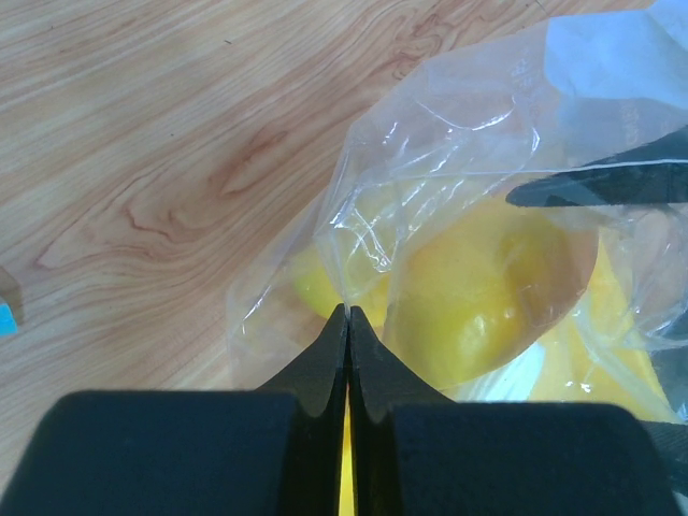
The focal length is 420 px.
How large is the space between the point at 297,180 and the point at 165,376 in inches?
4.70

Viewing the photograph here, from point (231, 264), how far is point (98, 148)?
78 millimetres

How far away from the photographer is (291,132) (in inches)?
8.76

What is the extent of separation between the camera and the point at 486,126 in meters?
0.259

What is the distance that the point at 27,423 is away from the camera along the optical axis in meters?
0.176

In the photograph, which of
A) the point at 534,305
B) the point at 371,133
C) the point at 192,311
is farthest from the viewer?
the point at 371,133

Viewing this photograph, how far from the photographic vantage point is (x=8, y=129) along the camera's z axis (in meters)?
0.165

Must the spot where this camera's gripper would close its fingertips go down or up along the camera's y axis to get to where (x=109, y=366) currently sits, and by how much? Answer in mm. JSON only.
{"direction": "down", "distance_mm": 27}

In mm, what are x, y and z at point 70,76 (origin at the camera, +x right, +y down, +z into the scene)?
(-118, -77, 173)

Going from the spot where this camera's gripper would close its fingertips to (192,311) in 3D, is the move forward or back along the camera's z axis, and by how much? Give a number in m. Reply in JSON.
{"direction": "forward", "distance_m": 0.056}

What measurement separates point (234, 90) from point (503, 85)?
175mm

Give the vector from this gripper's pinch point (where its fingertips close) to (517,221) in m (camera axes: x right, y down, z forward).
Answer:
(0.062, -0.035, 0.005)

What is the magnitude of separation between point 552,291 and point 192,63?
18.6cm

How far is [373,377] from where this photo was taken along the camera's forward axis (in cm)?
8.5

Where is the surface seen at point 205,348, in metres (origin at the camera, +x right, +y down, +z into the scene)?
(-0.073, 0.044, 0.210)

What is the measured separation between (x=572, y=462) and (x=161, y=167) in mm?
202

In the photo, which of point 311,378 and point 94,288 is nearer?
point 311,378

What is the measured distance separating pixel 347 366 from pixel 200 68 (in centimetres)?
16.9

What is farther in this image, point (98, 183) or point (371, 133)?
point (371, 133)

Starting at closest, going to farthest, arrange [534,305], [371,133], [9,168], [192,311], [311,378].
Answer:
[311,378], [534,305], [9,168], [192,311], [371,133]

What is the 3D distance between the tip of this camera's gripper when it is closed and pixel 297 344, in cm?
9.4

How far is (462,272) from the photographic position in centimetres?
14.6

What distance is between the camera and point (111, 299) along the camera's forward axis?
0.188 m

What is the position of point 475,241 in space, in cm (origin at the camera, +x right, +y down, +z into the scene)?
(4.5, -0.7, 15.2)

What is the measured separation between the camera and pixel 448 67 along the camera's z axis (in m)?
0.268

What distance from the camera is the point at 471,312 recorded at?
139 mm

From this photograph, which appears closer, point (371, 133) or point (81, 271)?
point (81, 271)
